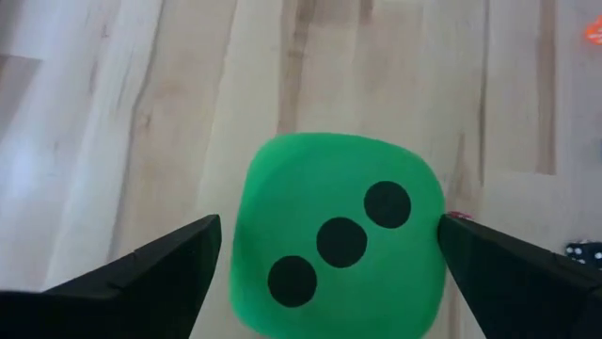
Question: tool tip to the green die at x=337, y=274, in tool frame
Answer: Right: 0.1 cm / down: 1.3 cm / back: 1.0 cm.

